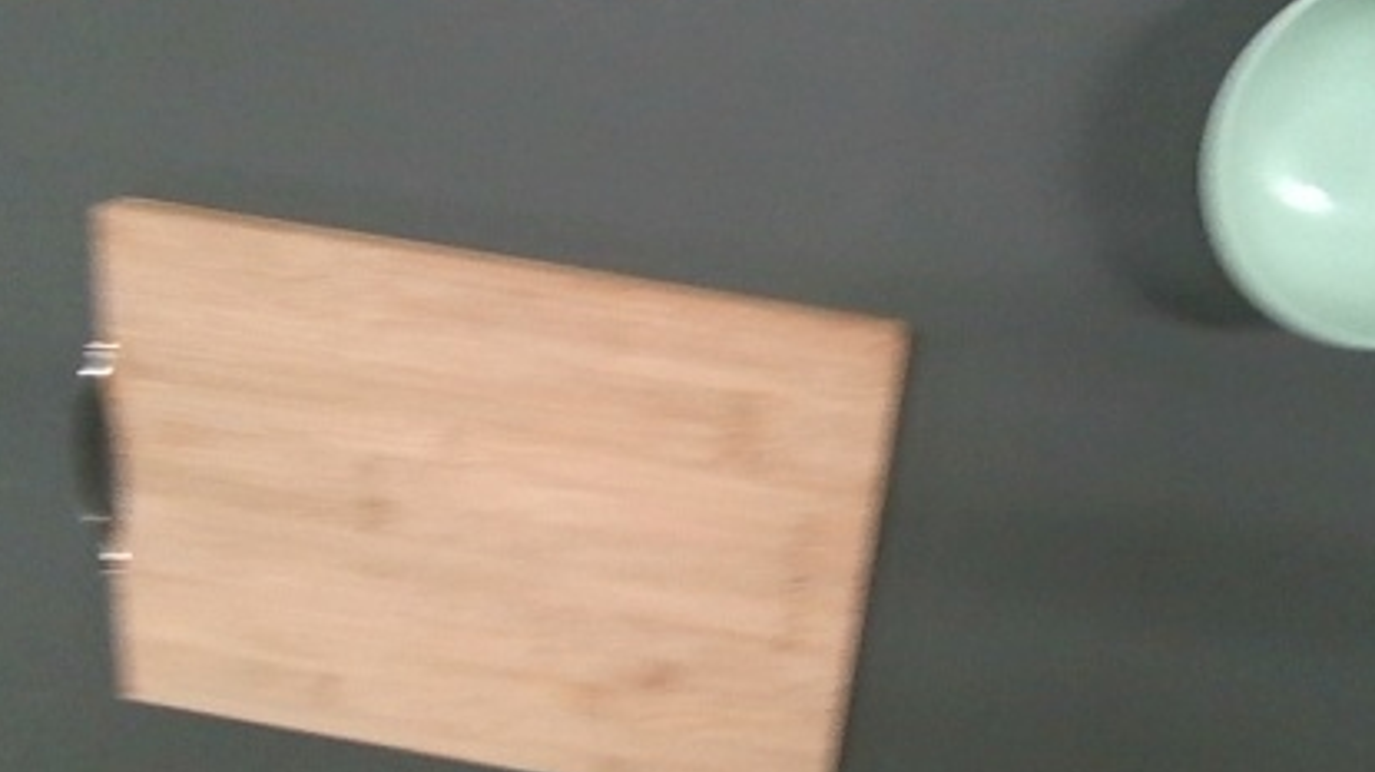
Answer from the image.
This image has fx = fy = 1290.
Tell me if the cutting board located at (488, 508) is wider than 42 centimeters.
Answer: no
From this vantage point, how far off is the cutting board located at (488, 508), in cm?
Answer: 55.0 centimeters, roughly.
